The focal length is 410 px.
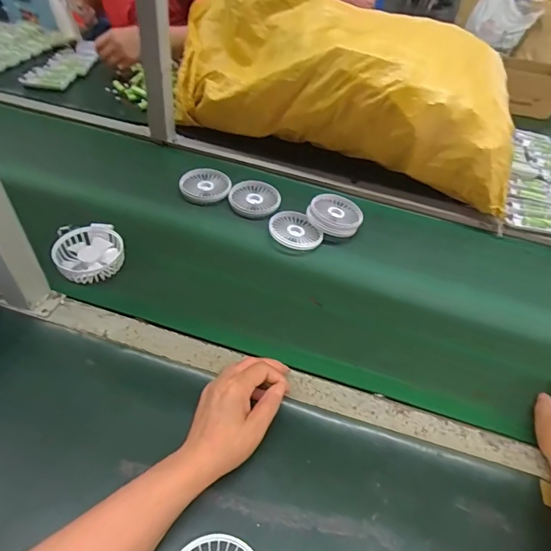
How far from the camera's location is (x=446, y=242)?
713 millimetres

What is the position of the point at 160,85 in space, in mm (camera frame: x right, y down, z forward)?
(-204, -338, 734)

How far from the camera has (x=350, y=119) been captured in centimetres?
71.1

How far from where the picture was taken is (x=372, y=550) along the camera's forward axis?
382 millimetres

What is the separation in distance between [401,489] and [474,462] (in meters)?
0.088

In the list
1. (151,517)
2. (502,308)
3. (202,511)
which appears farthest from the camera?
(502,308)

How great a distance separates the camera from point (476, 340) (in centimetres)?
67.6

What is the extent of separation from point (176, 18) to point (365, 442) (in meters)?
1.040

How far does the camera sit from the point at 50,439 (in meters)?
0.436

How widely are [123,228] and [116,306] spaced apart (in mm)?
113

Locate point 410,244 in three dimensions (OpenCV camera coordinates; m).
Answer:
(0.231, -0.052, 0.705)

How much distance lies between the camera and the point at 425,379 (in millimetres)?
680

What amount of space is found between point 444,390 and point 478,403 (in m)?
0.052

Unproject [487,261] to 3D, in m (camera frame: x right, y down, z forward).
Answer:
(0.360, -0.025, 0.700)

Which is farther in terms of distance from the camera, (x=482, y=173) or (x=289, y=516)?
(x=482, y=173)

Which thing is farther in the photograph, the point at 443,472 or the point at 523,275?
the point at 523,275

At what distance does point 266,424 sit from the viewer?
40.8 centimetres

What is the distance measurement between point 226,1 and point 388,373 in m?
0.813

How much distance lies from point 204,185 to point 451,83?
445 mm

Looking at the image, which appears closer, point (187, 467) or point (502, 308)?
point (187, 467)

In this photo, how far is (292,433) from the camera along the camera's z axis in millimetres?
445

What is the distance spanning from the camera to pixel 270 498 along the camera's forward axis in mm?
409

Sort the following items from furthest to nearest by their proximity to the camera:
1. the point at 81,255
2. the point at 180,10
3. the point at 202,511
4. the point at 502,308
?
the point at 180,10, the point at 502,308, the point at 81,255, the point at 202,511
